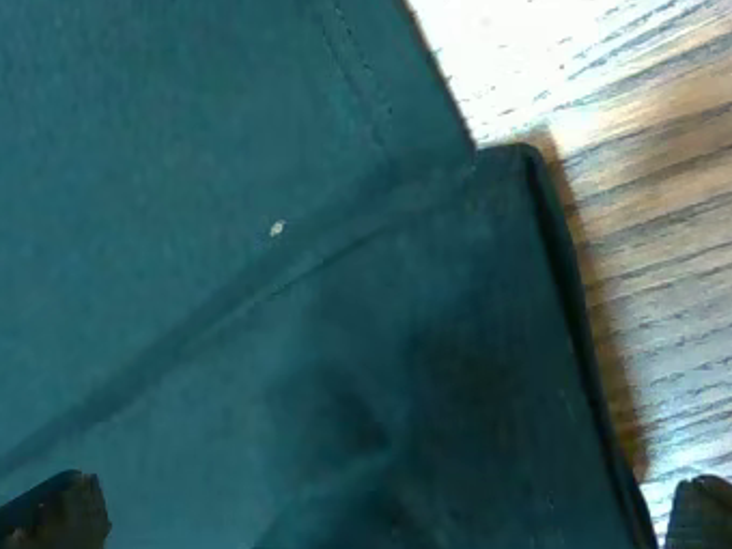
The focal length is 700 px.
Looking at this photo, what's the depth of the garment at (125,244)? Reply in plain English.
It's roughly 17.9 centimeters from the lens.
Say whether the garment is left of the gripper. Write 1 for yes and 0 for no.
1
